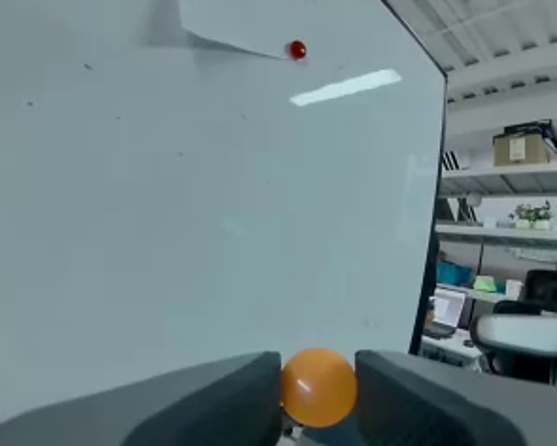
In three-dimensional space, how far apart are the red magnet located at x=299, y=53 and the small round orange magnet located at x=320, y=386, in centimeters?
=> 45.6 cm
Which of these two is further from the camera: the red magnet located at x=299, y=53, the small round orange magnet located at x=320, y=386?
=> the red magnet
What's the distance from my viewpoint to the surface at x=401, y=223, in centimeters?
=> 61.7 cm
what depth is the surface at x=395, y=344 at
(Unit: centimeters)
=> 64.1 cm
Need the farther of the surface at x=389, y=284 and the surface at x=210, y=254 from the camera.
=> the surface at x=389, y=284
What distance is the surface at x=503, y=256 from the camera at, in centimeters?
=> 291.3 cm
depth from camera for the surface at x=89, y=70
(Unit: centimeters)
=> 26.6 cm
